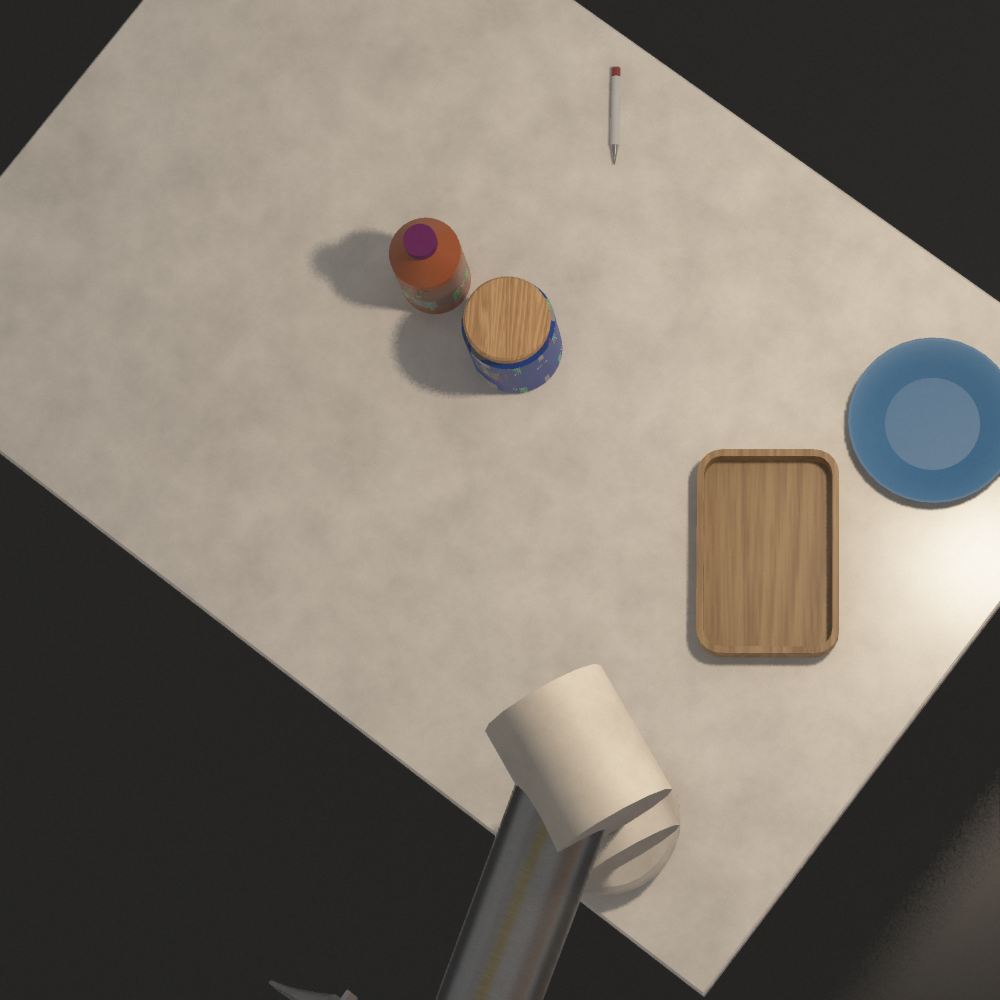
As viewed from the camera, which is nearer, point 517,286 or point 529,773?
point 529,773

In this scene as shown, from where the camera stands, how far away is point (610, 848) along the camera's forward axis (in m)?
2.840

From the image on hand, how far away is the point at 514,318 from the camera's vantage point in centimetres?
304.2

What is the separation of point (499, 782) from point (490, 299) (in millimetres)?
436

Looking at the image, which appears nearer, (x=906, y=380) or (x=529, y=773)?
(x=529, y=773)

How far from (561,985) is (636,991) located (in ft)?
0.288

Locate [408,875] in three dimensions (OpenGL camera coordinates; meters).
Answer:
(-0.108, -0.443, -4.027)

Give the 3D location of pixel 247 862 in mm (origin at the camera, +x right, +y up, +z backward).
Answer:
(-299, -430, -4046)

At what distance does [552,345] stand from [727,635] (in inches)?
12.06

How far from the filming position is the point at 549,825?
8.591 ft

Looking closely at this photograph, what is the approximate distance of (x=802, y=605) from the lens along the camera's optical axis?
3.087 m

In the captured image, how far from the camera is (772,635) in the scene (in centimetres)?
308.4

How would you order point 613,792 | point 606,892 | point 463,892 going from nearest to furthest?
point 613,792 → point 606,892 → point 463,892

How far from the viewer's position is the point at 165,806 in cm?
406.8

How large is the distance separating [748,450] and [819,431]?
73mm

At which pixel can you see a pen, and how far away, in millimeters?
(615, 111), 3188 millimeters

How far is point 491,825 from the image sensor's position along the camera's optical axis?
121.07 inches

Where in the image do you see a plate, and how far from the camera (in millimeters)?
(928,420), 3109 millimeters

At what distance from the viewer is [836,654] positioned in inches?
121.19
